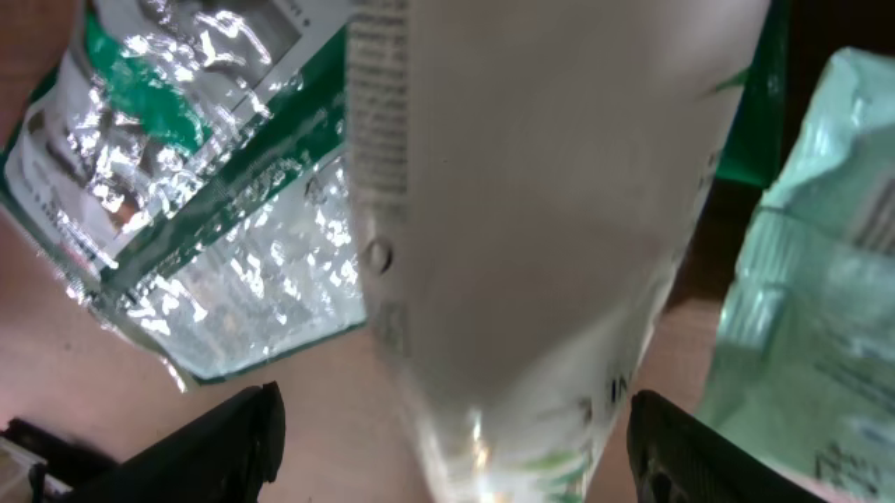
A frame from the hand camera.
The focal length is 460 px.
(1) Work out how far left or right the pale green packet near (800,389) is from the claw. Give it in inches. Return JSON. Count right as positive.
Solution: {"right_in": 2.6}
